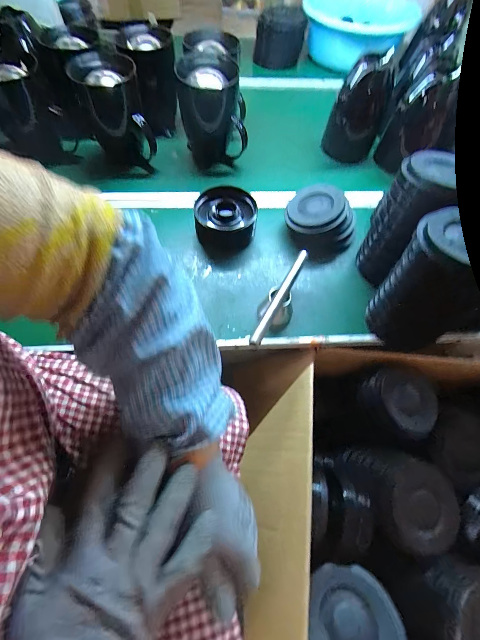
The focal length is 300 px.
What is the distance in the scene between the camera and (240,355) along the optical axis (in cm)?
64.6

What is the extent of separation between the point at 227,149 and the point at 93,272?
0.675 metres

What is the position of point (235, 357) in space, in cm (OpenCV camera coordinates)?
(-1.0, 8.0, 64.7)

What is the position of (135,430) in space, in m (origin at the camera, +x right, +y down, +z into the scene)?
(-0.086, 0.089, 0.244)

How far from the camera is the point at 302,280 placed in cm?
57.2

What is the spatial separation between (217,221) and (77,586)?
532mm

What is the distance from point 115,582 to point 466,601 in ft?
1.525

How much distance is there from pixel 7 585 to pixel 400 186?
2.056 feet

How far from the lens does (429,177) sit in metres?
0.439

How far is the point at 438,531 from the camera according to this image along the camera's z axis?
1.442 feet

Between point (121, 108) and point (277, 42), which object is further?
point (277, 42)

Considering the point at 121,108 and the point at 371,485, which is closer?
the point at 371,485

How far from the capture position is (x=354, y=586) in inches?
16.42

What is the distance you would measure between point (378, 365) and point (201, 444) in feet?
1.358

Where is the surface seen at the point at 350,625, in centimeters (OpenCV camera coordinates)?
(13.9, 38.3, 38.9)

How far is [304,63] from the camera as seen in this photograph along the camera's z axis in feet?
3.341

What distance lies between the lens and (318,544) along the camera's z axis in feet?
1.446

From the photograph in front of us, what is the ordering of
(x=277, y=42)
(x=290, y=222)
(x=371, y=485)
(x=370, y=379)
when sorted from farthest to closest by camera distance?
(x=277, y=42) → (x=290, y=222) → (x=370, y=379) → (x=371, y=485)

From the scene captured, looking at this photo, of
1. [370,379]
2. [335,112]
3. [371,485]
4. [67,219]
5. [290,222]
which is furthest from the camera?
[335,112]

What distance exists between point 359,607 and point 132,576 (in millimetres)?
359

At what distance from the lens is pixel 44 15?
71.5 centimetres

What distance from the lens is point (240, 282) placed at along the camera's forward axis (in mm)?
567

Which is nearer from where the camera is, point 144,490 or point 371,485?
point 144,490
